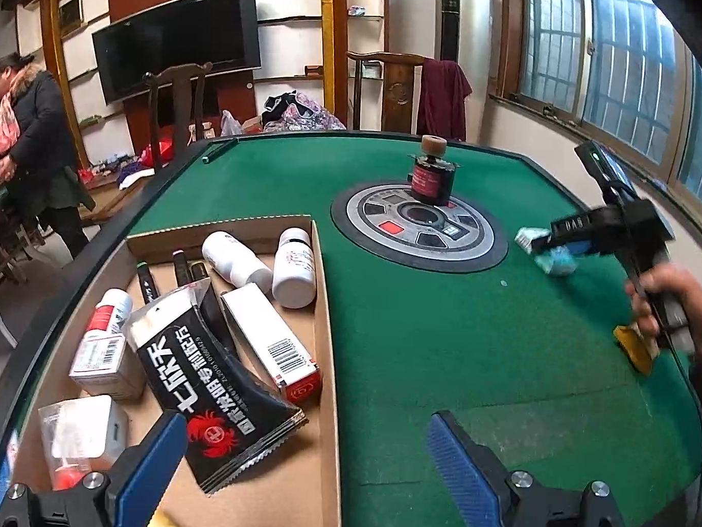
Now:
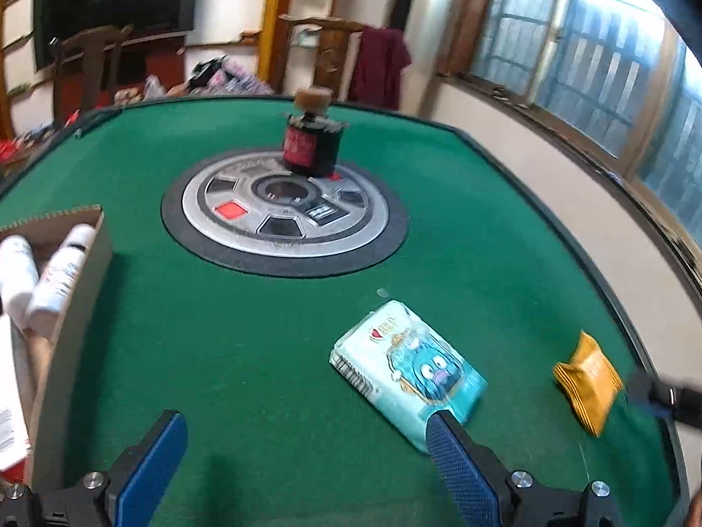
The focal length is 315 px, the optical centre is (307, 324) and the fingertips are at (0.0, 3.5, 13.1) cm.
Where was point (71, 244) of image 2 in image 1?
[293, 239]
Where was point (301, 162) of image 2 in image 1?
[429, 194]
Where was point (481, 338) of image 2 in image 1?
[568, 312]
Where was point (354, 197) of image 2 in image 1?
[469, 220]
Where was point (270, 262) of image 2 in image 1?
[432, 263]
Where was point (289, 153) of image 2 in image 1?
[419, 187]
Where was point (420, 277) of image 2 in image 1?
[523, 273]
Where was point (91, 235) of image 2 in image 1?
[306, 234]
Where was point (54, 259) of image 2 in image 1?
[284, 248]
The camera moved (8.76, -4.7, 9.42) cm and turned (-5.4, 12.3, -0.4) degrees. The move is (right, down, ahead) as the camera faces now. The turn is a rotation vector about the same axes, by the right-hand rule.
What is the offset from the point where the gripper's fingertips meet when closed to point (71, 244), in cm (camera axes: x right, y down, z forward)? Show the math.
Same point in image 1: (293, 239)
Lens distortion: too large to triangulate
Estimated depth: about 15.9 cm
Right of the camera: about -15.5 cm
Down from the camera: about -5.2 cm
Offset = (right, down, depth) - fingertips = (-15.5, -5.2, 15.9) - (0.0, 3.5, 13.1) = (-15.5, -8.7, 2.8) cm
Between the fingers? no
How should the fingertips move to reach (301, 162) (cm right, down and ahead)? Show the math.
Same point in image 1: (429, 194)
Lens distortion: too large to triangulate
Estimated depth: about 28.5 cm
Right of the camera: about -0.6 cm
Down from the camera: about -16.2 cm
Offset = (right, down, depth) - fingertips = (-0.6, -16.2, 28.5) - (0.0, 3.5, 13.1) = (-0.6, -19.7, 15.4) cm
Between the fingers? no
